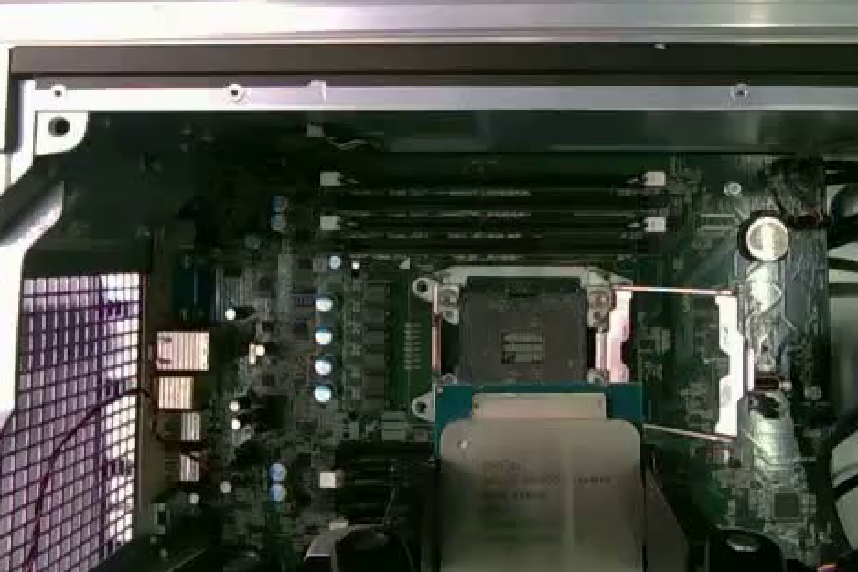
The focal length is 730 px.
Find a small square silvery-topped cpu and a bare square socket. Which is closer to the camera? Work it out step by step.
Small square silvery-topped cpu: at (540, 507), depth ≈ 15.1 cm
Bare square socket: at (520, 329), depth ≈ 33.6 cm
Depths: 15.1 < 33.6
Answer: small square silvery-topped cpu
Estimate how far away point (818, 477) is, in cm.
33.0
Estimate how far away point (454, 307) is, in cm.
33.8
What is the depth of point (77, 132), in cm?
20.0
